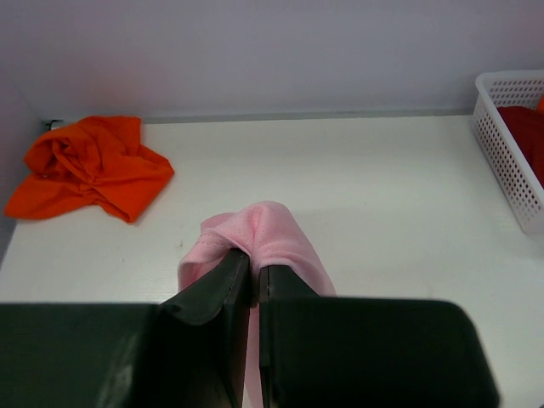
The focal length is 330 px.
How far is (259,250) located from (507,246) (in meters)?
0.604

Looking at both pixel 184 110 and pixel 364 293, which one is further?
pixel 184 110

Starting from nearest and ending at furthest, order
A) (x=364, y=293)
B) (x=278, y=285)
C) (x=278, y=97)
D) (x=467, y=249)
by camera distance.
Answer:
(x=278, y=285) < (x=364, y=293) < (x=467, y=249) < (x=278, y=97)

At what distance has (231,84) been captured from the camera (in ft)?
2.177

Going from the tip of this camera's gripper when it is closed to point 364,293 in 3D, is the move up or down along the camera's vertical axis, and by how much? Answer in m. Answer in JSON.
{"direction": "down", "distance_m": 0.115}

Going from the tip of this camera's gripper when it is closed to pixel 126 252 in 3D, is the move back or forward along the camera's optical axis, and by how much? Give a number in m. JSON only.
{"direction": "forward", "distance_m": 0.397}

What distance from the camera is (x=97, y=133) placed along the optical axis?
614mm

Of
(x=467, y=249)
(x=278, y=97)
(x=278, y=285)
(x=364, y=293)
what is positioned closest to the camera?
(x=278, y=285)

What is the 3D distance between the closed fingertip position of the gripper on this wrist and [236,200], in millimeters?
457

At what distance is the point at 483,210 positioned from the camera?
601 millimetres

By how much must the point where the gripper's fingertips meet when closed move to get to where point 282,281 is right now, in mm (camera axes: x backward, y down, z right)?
(55, 4, 10)

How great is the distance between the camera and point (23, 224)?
56.9 centimetres

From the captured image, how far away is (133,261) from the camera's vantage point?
53.8 centimetres

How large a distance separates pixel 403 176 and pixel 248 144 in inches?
12.17

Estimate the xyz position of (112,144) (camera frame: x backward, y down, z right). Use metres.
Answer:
(-0.609, -0.120, -0.287)

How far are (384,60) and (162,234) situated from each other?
1.728 ft

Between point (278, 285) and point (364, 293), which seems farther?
point (364, 293)

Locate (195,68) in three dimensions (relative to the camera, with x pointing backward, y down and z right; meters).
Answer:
(-0.626, -0.266, -0.139)

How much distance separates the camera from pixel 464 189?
62.4 cm

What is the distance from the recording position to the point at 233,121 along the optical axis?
0.712 m

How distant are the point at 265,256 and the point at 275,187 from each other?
50.0 centimetres

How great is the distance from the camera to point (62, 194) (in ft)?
1.851

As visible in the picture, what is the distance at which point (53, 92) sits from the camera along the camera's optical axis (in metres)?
0.651

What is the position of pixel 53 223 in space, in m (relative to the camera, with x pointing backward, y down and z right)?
(-0.570, 0.026, -0.371)

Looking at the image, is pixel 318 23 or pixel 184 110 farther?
pixel 184 110

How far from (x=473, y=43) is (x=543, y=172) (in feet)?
0.877

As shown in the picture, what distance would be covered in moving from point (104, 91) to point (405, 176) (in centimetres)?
61.6
